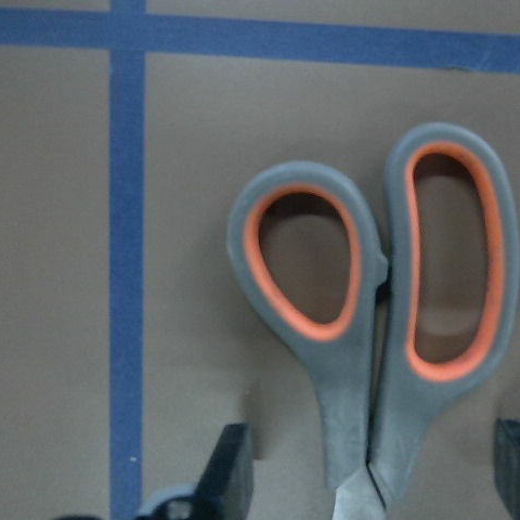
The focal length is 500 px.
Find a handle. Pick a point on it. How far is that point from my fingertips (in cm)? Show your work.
Where the fingertips would meet: pixel (371, 442), depth ≈ 16.0 cm
Handle: pixel (416, 387), depth ≈ 14.4 cm
Forward = object depth - fingertip depth = 14.4 - 16.0 = -1.6 cm
Right of the fingertips ≈ 1.2 cm
Down from the fingertips ≈ -2.2 cm
Straight-line distance = √(forward² + right² + down²) = √((-1.6)² + 1.2² + (-2.2)²) = 3.0 cm
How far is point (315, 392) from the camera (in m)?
0.147
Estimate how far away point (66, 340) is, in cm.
15.1
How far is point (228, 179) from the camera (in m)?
0.144
